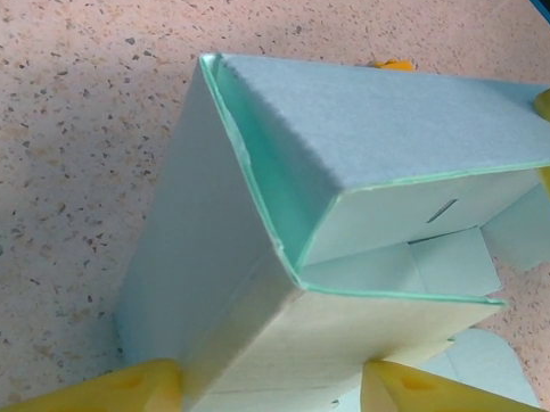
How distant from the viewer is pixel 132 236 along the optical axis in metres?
0.16

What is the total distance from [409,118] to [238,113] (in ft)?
0.10

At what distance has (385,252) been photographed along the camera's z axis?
0.21m

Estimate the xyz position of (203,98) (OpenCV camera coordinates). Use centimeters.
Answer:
(-1.2, -1.8, 7.5)

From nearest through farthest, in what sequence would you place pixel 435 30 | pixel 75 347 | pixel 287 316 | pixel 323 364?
pixel 287 316, pixel 323 364, pixel 75 347, pixel 435 30

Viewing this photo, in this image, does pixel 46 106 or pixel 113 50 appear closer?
pixel 46 106

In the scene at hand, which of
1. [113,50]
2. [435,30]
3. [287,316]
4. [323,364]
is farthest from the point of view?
[435,30]

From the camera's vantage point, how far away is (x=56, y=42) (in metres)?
0.18

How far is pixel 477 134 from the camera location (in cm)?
8.6

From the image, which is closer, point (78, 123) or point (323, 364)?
point (323, 364)

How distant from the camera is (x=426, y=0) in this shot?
0.38m

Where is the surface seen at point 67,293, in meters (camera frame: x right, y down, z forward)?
(-0.067, 0.028, 0.141)

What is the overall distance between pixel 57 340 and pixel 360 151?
11.6 cm

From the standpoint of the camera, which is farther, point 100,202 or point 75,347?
point 100,202

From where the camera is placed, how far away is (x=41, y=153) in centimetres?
15.6

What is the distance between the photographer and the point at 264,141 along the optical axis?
2.69 inches

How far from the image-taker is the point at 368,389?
89 mm

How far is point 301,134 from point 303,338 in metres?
0.03

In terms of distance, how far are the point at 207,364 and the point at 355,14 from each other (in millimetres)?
288

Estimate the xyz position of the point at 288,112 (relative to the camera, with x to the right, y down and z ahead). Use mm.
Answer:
(2, -14, 69)

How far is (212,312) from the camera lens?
0.08 m

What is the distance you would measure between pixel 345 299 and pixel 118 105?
0.15 meters

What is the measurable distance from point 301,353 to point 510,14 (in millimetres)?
515
